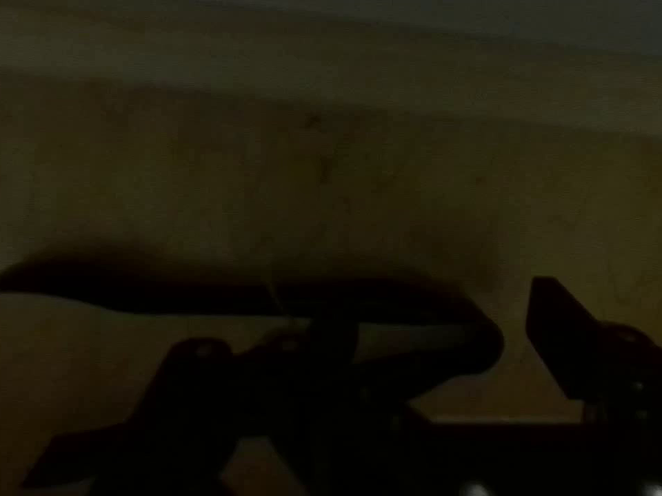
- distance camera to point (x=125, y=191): 6 inches
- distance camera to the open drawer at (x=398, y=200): 7 inches
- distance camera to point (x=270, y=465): 8 inches
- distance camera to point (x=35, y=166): 6 inches
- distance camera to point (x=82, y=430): 7 inches
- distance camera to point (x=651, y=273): 7 inches
